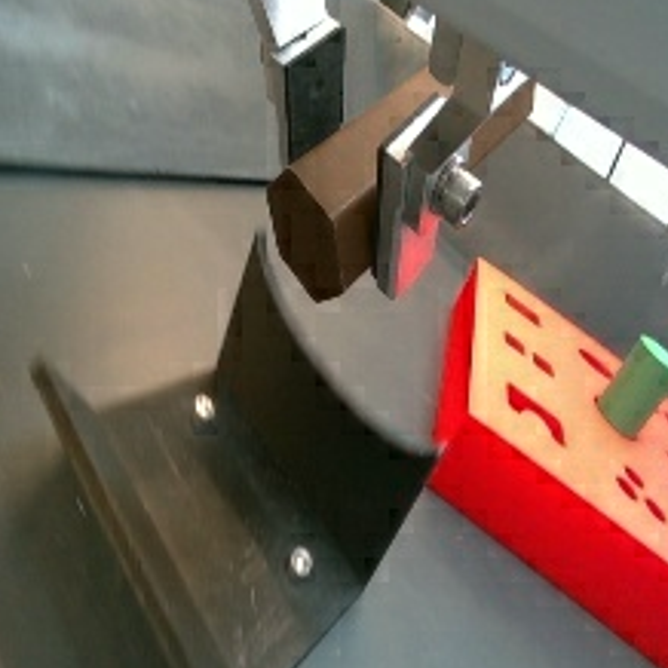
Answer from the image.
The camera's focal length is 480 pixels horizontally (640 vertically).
Point (605, 488) is at a depth of 29.0 cm.
The estimated depth of the board at (577, 442) from the camera is 31.1 cm.
The depth of the peg at (641, 381) is 34.0 cm.
Checking point (176, 402) against point (240, 645), the one with less depth is point (240, 645).
The camera is separated from the fixture at (225, 504) by 21.7 cm.
In this image, the depth of point (72, 90) is roughly 33.3 cm.
The photo places point (188, 641) at a depth of 14.9 cm.
Between point (531, 455) and point (314, 491), the object deeper in the scene is point (531, 455).
